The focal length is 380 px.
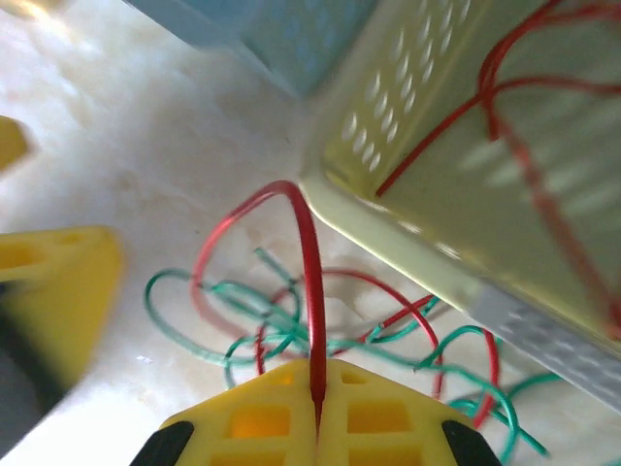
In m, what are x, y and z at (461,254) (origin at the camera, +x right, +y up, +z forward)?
(0.071, -0.008, 0.178)

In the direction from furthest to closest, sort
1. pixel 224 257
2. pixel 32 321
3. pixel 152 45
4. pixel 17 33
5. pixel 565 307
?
pixel 17 33 > pixel 152 45 > pixel 224 257 > pixel 565 307 > pixel 32 321

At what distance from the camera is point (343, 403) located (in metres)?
0.070

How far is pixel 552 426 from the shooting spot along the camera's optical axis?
166mm

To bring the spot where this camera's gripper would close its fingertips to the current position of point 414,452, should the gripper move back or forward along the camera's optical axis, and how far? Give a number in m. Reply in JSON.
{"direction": "back", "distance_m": 0.035}

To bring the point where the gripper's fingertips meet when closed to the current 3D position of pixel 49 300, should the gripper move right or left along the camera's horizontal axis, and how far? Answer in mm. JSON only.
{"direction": "left", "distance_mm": 58}

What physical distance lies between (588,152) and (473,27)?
7.5 centimetres

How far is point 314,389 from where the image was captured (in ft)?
0.244

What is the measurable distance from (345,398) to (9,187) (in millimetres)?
303

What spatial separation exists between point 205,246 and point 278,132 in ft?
0.252

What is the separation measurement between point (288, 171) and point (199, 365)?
12.2 centimetres

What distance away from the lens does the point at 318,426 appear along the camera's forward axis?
2.67 inches

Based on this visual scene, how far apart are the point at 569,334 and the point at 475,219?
3.54 inches

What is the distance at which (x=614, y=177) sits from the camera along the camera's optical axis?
0.161m

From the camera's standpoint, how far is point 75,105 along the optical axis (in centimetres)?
25.3

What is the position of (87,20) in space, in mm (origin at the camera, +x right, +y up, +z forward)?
(-149, 145, 253)

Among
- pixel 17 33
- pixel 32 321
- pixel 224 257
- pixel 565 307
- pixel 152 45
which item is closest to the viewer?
pixel 32 321

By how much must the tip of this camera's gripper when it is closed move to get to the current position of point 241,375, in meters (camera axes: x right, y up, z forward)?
(-0.039, -0.041, 0.117)

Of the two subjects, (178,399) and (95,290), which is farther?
(178,399)

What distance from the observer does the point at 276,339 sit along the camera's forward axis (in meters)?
0.205

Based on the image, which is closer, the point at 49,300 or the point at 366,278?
the point at 49,300

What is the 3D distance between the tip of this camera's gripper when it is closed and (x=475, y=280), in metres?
0.050

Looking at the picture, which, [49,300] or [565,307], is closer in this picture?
[49,300]

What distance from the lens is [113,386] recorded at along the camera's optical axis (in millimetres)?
236

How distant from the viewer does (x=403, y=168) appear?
0.183 meters

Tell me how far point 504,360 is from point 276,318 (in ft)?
0.369

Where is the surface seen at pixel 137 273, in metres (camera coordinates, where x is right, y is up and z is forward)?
(-0.106, -0.022, 0.233)
